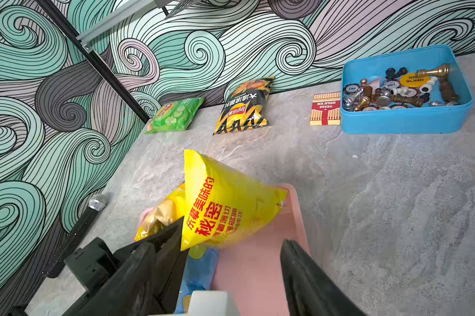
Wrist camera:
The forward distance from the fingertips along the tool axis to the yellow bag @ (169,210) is 10.8 cm.
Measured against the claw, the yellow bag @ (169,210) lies left.
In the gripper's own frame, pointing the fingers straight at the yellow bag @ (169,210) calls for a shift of 5.4 cm left and 8.4 cm down.
